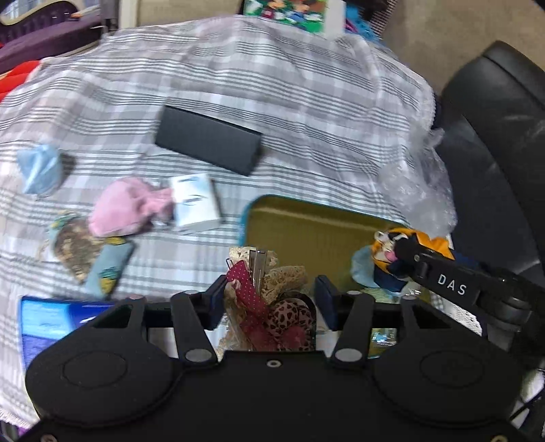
If the picture were rotated 90 degrees to the left, would the white tissue pack at (196, 203) sit below or above the floral pouch at (85, 255)?
[A] below [B] above
B
Sweeping your eyes across this photo in one direction, from which side, right or left, should you start so that the white tissue pack at (196, 203) is seen before the floral pouch at (85, 255)?
[A] left [B] right
B
If the camera had to dodge the light blue cloth at (362, 268), which way should it dodge, right or left?
[A] left [B] right
A
Which edge of the photo, right or left, is the light blue cloth at (362, 268) farther from?
[A] left [B] right
A
